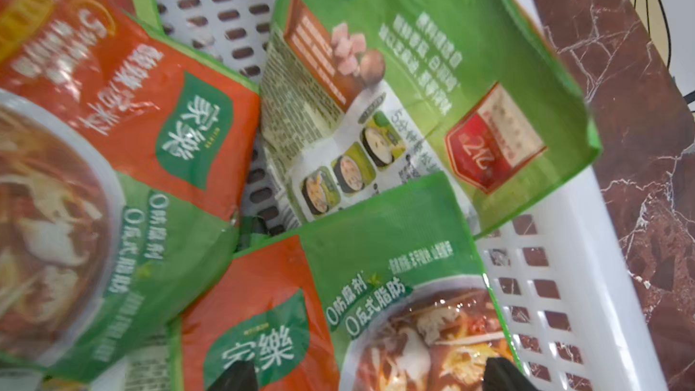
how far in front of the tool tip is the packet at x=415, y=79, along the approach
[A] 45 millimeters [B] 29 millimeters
A
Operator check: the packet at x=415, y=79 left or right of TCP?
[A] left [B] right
B
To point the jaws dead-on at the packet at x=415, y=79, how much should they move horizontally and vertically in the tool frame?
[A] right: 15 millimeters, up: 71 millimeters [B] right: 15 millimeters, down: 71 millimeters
A
